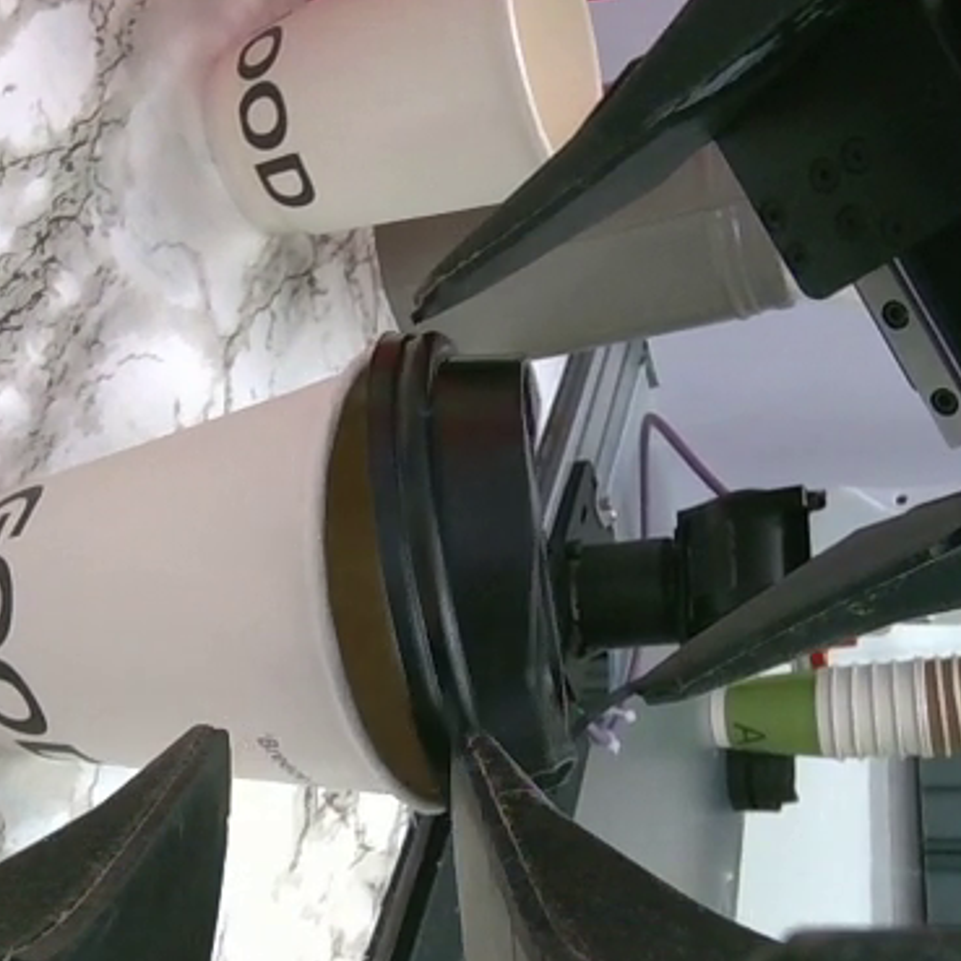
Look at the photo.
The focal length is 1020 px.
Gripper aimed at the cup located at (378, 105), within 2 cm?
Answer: yes
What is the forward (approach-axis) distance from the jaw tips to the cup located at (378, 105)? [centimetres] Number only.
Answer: 22.7
